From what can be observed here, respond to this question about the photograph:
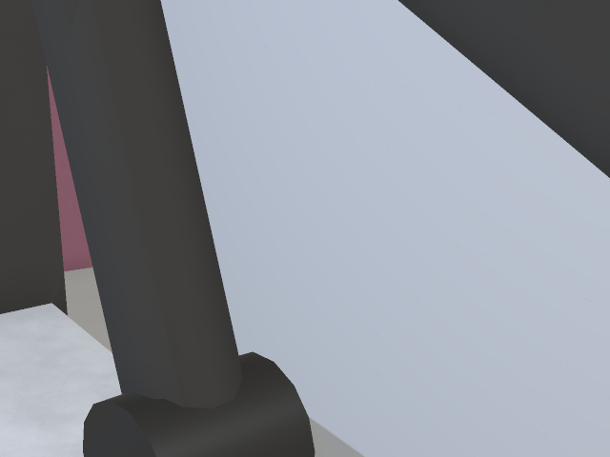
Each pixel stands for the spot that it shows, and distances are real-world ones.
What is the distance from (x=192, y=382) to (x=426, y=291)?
0.287 meters

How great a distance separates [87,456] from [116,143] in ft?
0.440

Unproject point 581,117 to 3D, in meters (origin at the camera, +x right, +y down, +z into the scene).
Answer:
(0.063, -0.025, 0.301)

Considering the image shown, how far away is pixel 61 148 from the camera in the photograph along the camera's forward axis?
3.203m

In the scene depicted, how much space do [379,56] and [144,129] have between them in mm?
293

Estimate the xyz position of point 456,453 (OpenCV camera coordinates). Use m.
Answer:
(0.090, 0.134, 0.790)

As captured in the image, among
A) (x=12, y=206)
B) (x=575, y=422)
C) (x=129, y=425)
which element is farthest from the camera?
(x=12, y=206)

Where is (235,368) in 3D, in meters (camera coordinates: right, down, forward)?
(-0.028, 0.057, 0.540)

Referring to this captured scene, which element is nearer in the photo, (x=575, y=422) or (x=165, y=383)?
(x=165, y=383)

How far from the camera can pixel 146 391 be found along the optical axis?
527 millimetres

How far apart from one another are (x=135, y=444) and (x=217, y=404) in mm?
36

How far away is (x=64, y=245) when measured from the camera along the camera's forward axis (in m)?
3.275

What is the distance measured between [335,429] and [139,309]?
0.413 metres

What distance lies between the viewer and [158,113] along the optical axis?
52.2 centimetres

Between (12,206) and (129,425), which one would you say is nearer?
(129,425)

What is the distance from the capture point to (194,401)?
1.724 feet

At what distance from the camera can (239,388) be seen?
0.540 m

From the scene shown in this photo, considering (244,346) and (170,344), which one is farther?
(244,346)

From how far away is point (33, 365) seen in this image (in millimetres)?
918

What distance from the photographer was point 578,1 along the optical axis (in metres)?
0.300

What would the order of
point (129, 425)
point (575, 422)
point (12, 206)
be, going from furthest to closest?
1. point (12, 206)
2. point (575, 422)
3. point (129, 425)

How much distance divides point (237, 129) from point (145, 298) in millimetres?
447

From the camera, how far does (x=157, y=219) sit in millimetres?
520
